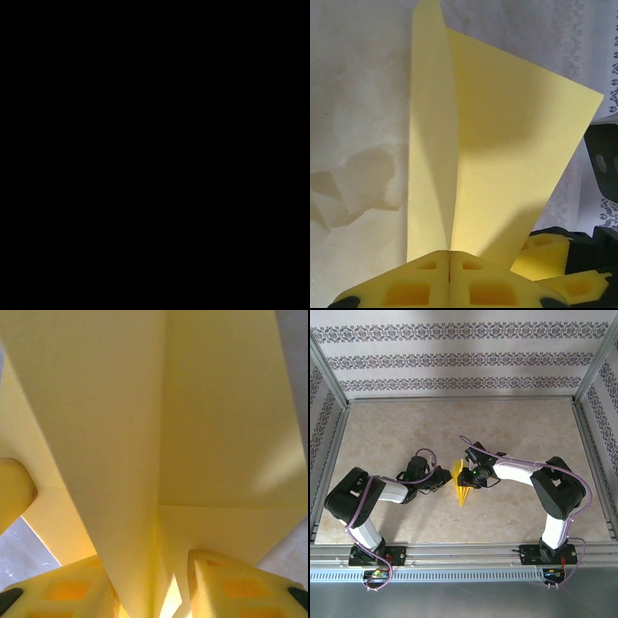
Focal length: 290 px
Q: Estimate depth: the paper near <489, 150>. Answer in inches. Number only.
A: 4.6
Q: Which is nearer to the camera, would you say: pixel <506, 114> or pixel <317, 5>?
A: pixel <317, 5>
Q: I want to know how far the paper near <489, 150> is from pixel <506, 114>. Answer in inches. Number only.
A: 0.6
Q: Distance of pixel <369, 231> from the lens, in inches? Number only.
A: 4.4
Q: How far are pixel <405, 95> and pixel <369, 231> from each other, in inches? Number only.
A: 2.3
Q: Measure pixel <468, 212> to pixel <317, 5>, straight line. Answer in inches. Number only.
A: 3.5
